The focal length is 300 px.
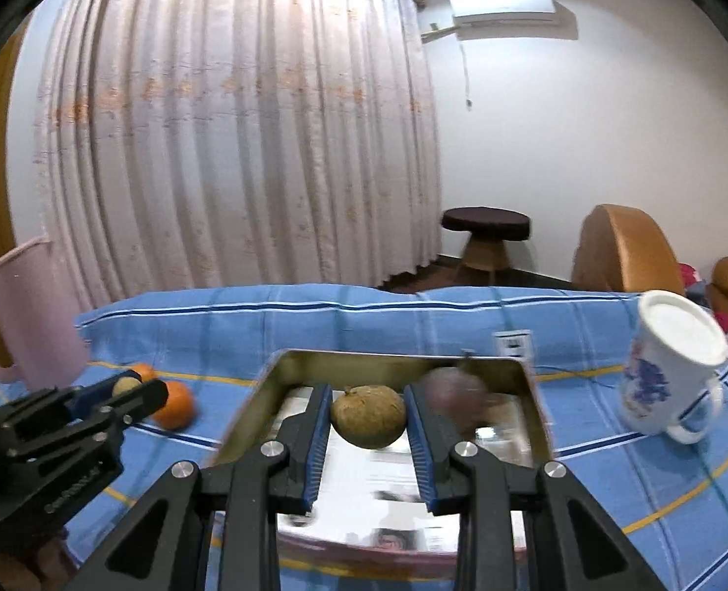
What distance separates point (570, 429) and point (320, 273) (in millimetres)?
1335

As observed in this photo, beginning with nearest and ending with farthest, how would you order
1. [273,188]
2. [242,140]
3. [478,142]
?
1. [242,140]
2. [273,188]
3. [478,142]

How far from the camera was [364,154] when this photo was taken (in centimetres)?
161.8

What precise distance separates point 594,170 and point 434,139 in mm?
1263

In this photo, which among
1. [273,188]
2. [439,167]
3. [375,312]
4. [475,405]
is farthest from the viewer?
[439,167]

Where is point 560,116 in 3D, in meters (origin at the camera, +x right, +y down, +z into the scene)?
(1.401, -1.323, 1.545)

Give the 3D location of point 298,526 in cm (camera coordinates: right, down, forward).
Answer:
(-4.1, 14.2, 14.2)

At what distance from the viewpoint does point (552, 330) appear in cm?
23.8

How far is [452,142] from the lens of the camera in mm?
2128

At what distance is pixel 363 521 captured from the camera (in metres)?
0.145

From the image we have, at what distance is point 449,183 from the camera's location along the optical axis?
229.0 cm

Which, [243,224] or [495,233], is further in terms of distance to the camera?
[495,233]

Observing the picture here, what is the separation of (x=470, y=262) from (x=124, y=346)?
1919 millimetres

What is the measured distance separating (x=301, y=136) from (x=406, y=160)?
902 millimetres

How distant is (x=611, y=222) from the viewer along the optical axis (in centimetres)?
86.9

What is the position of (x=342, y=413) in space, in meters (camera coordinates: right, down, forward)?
(-0.008, 0.043, 0.103)

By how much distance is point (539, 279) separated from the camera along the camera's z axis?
6.891 feet

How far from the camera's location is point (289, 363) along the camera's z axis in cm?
24.6

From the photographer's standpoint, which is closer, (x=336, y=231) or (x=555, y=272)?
(x=336, y=231)

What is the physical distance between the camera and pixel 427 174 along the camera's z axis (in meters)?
2.152

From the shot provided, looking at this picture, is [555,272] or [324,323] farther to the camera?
[555,272]

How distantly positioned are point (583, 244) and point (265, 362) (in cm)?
185.2

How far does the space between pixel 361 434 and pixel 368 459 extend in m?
0.111
